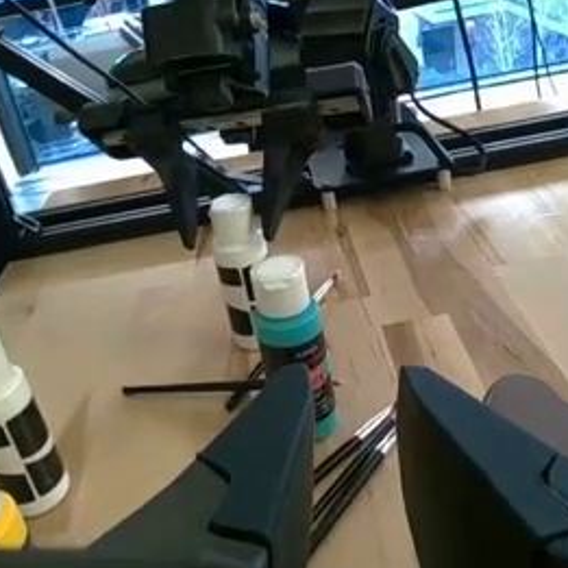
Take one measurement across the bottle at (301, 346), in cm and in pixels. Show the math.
True size ≈ 3.3 cm
Opposite edges: (261, 354), (326, 342)
Apparent size = √((326 − 261)² + (354 − 342)²) = 66 px
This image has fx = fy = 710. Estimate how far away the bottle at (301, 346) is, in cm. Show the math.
Distance from the camera = focal length × true size / apparent size = 710 × 3.3 / 66 = 35.5 cm
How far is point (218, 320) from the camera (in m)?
0.506
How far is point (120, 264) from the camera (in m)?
0.617
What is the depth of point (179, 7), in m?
0.386
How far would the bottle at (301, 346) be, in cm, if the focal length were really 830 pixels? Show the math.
Distance from the camera = focal length × true size / apparent size = 830 × 3.3 / 66 = 41.5 cm
